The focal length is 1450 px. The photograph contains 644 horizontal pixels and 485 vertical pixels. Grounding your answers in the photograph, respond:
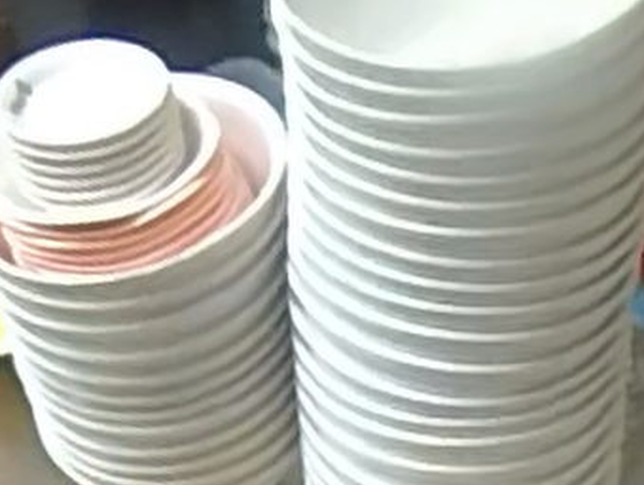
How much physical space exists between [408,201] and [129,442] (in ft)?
0.714

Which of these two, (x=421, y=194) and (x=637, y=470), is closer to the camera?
(x=421, y=194)

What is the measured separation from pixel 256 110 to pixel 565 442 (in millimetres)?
201

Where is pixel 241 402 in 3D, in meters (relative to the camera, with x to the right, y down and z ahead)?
(-0.038, 0.075, 0.677)

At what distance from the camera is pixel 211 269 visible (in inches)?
23.53

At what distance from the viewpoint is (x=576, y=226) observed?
0.539 meters

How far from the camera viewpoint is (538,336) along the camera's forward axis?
0.562 m

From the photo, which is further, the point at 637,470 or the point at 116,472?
the point at 637,470

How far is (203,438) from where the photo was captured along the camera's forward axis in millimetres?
678

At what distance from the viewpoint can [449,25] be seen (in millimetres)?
637

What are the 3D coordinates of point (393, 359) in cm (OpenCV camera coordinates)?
(2.8, 4.6, 57.6)

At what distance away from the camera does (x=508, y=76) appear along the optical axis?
0.481m

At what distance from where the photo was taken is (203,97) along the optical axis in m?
0.664

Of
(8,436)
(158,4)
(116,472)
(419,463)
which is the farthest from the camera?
(158,4)

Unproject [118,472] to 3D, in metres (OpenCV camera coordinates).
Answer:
(-0.097, 0.109, 0.685)

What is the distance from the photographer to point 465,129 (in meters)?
0.494

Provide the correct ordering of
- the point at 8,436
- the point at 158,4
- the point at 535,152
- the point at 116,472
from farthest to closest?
1. the point at 158,4
2. the point at 8,436
3. the point at 116,472
4. the point at 535,152

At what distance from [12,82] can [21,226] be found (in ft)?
0.233

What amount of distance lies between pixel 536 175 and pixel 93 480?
290 millimetres

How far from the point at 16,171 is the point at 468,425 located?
0.214 metres

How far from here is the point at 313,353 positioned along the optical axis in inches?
23.78

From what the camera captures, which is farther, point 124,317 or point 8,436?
point 8,436

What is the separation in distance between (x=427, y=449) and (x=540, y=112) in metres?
0.165
